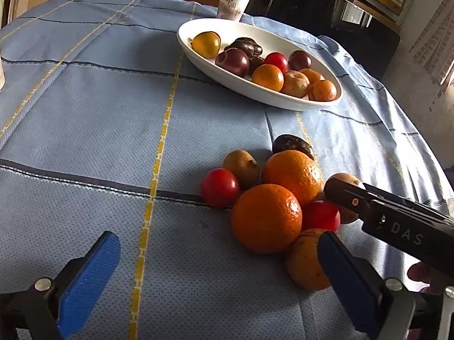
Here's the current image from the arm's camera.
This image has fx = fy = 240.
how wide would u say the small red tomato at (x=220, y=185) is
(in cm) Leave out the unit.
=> 2.7
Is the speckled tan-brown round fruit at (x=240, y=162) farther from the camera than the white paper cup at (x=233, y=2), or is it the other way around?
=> white paper cup
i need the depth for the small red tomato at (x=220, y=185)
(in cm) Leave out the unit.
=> 16.3
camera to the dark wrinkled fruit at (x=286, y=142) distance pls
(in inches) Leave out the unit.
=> 7.9
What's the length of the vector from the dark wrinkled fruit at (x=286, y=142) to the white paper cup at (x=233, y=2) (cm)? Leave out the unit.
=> 41.6
